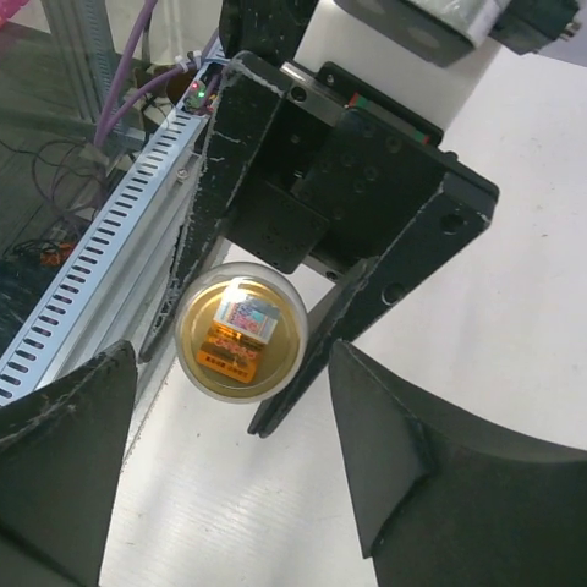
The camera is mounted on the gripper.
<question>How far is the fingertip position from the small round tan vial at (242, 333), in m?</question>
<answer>0.009</answer>
